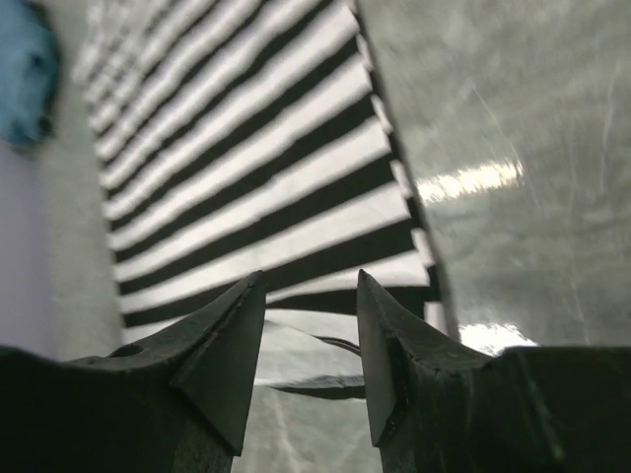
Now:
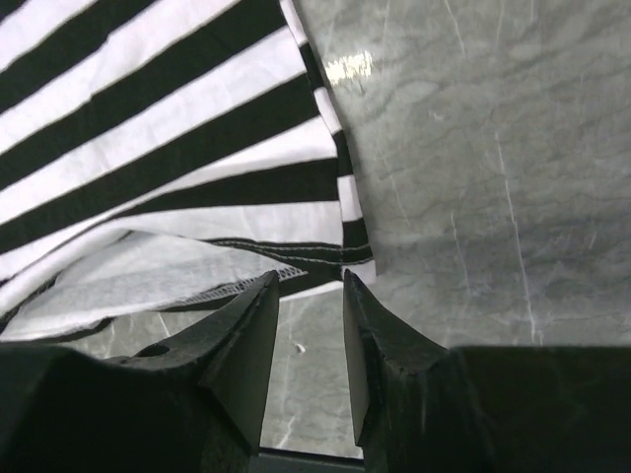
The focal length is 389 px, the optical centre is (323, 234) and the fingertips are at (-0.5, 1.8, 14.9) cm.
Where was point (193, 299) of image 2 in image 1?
[303, 383]
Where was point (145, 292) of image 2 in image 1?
[267, 369]
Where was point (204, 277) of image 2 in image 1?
[313, 367]
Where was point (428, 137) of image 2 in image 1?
[509, 279]
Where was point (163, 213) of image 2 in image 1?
[290, 310]
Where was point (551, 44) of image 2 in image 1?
[622, 213]
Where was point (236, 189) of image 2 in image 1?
[346, 300]
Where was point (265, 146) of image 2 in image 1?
[373, 267]
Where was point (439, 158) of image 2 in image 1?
[519, 298]
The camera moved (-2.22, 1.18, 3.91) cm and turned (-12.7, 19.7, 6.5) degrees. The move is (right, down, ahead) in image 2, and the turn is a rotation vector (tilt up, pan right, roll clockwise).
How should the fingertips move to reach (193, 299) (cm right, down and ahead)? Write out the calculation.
Match in image 1: (303, 383)
Lens distortion: small
With the camera's turn undone = (303, 383) rotated by (12.7, -19.7, -6.5) degrees = (179, 306)
Disparity in x = 179 - 193 = -14 px
Pixels from centre = 179 - 323 = -144 px
Depth = (focal length * move right - pixels from centre * move ahead) / disparity = (389 * (-2.22) - (-144) * 3.91) / (-14) = (-863.58 - (-563.04)) / (-14) = -300.54 / (-14) = 21.5 cm
Right of the camera = (x - centre x) * depth / focal length = (193 - 323) * 21.5 / 389 = -7.2 cm
Down from the camera = (y - centre y) * depth / focal length = (299 - 234) * 21.5 / 389 = 3.6 cm
Offset = (right, down, depth) - fingertips = (-7.2, 3.6, 21.5) - (-0.5, 1.8, 14.9) = (-6.7, 1.8, 6.6) cm
Is that point where the fingertips would close? no
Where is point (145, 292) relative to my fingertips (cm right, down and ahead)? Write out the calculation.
Match in image 1: (267, 369)
Lens distortion: small
With the camera's turn undone = (267, 369) rotated by (12.7, -19.7, -6.5) degrees = (137, 300)
Disparity in x = 137 - 145 = -8 px, too small to triangulate
Depth ~ 22.4 cm
Right of the camera = (x - centre x) * depth / focal length = (145 - 323) * 22.4 / 389 = -10.2 cm
Down from the camera = (y - centre y) * depth / focal length = (292 - 234) * 22.4 / 389 = 3.3 cm
Offset = (right, down, depth) - fingertips = (-10.2, 3.3, 22.4) - (-0.5, 1.8, 14.9) = (-9.7, 1.5, 7.5) cm
Is that point where the fingertips would close? no
